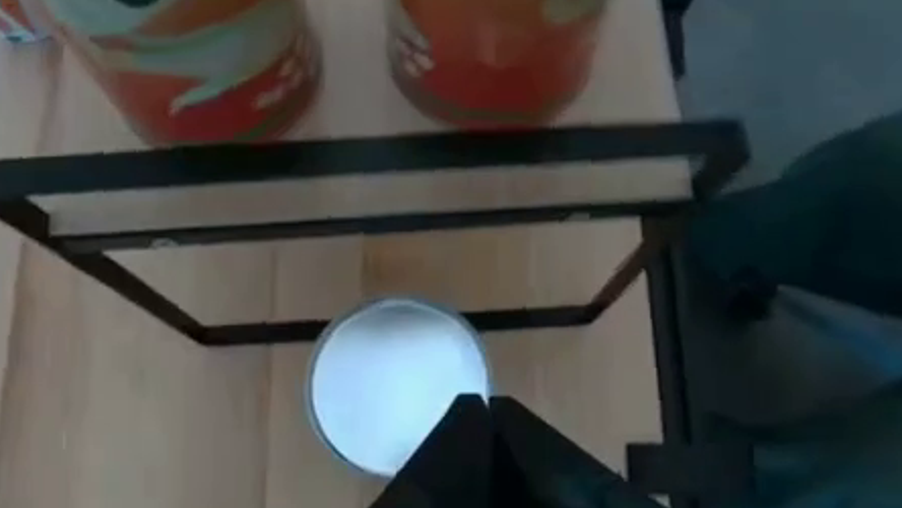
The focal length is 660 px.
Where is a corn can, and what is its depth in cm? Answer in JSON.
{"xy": [494, 5], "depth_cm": 14.8}
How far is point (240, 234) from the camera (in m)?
0.202
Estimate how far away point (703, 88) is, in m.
1.254
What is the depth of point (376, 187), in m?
0.181
